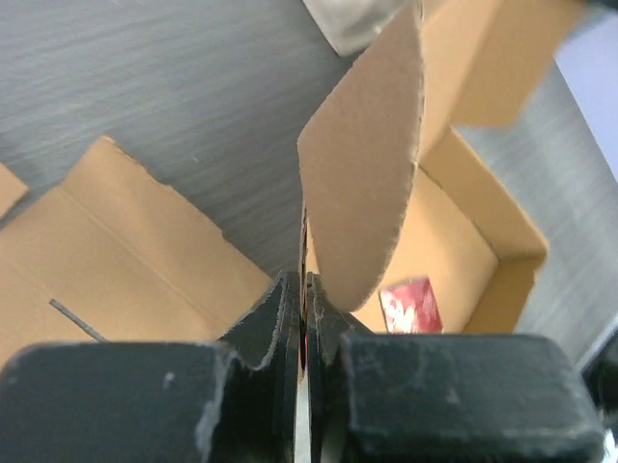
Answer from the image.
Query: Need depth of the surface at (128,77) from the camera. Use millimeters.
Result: 327 mm
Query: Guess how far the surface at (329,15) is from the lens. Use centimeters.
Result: 39.6 cm
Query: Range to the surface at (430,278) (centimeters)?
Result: 41.8 cm
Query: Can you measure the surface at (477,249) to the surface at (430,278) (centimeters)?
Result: 8.3 cm
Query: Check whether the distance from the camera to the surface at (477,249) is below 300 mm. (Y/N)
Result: N
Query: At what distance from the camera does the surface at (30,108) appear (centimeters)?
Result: 29.4 cm
